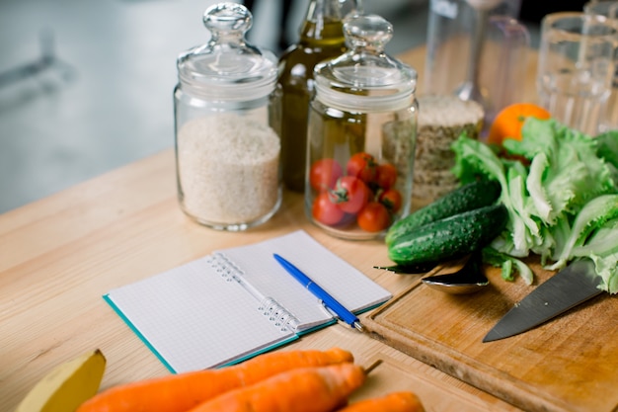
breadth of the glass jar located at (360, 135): 4.0 inches
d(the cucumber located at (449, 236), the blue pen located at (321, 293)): 5.1 inches
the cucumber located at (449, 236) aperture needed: 1.5 inches
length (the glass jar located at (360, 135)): 8.4 inches
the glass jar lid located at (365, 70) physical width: 3.7 inches
